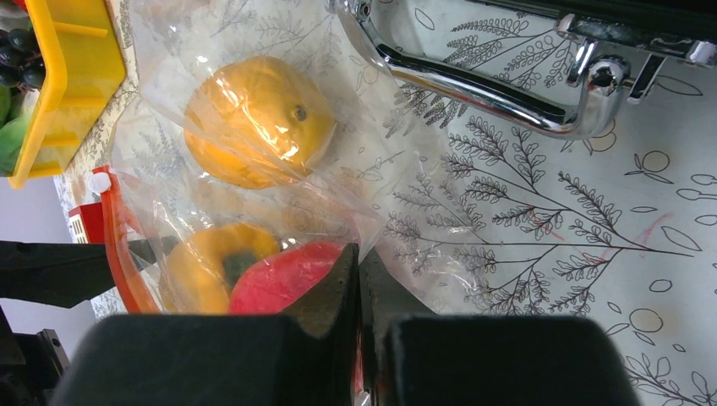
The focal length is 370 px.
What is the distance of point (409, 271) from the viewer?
0.606 feet

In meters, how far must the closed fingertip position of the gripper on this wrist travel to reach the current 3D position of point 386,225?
0.04

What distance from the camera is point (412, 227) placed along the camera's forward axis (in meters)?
0.18

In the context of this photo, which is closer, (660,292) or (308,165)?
(660,292)

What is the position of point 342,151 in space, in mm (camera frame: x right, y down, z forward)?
(-10, -30, 197)

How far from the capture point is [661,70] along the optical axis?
0.359 ft

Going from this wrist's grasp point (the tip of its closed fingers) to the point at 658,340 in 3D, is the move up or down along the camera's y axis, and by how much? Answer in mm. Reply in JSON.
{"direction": "down", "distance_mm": 27}

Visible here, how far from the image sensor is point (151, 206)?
245 mm

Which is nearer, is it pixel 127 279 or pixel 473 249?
pixel 473 249

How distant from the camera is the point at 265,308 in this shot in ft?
0.53

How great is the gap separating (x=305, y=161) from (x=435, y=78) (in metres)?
0.07

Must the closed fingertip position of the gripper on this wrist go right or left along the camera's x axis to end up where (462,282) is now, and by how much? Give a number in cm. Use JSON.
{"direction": "right", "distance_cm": 4.7}

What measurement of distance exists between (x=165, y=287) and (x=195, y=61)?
0.16 metres

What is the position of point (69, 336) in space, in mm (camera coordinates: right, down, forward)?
(-545, 241, 674)

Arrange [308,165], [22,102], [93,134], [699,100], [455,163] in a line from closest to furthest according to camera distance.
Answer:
[699,100] < [455,163] < [308,165] < [22,102] < [93,134]

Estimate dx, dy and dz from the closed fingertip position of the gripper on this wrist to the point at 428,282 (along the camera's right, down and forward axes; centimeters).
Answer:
(3.3, 1.9, 3.0)

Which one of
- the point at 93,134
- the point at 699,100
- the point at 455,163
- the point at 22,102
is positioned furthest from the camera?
the point at 93,134

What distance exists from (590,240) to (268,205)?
0.533 feet

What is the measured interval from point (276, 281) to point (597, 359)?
14.6cm

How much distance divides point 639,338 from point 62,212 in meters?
0.84

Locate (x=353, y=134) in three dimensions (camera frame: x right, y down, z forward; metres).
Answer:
(-0.005, -0.038, 0.190)

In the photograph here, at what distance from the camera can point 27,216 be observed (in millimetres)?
643

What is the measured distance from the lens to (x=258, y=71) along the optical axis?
0.17 meters

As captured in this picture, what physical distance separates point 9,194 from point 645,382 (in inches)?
34.70

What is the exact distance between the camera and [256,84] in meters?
0.17

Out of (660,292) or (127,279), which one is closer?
(660,292)

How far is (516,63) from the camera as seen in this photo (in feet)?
0.44
